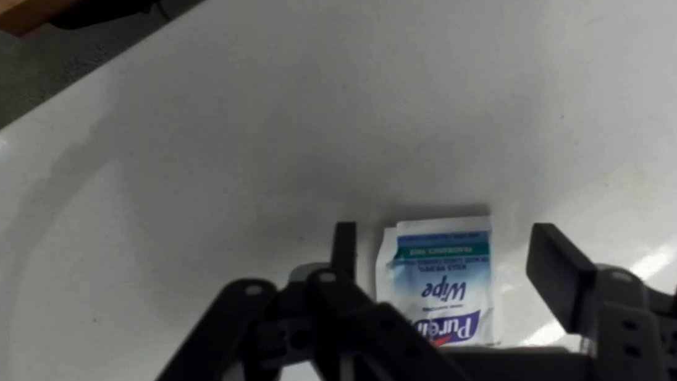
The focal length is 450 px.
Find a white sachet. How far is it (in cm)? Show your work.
Position in the image: (446, 271)
Edges: (376, 284), (492, 280)
Size in pixels = √((492 - 376)² + (284 - 280)²) = 116 px
Actual size ≈ 4.4 cm
Depth = focal length · actual size / size in pixels = 450 · 4.4 / 116 = 17.1 cm
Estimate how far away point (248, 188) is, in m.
0.173
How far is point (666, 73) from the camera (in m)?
0.181
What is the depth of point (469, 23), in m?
0.176
